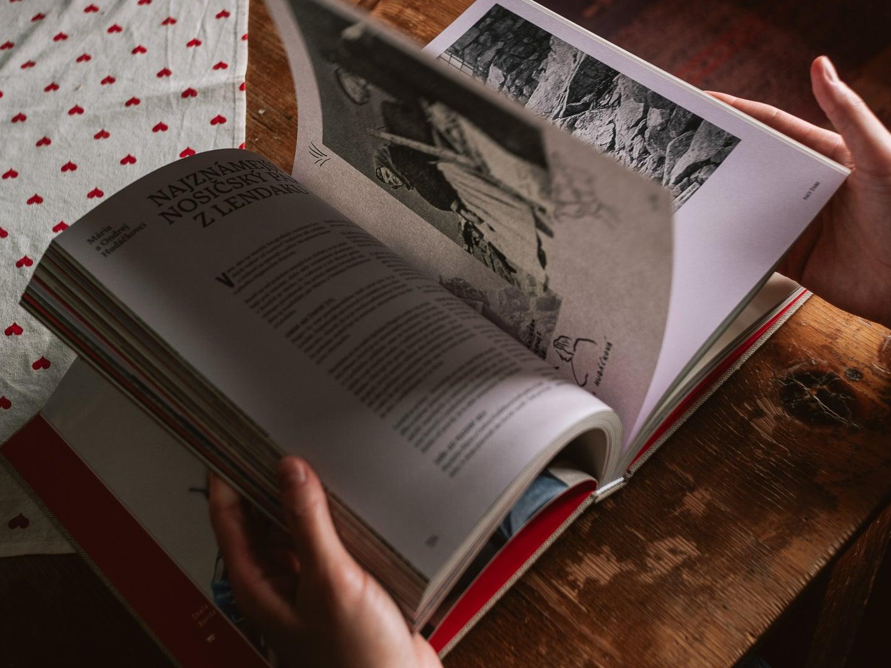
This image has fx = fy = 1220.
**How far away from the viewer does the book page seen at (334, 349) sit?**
Estimated at 0.54 metres.

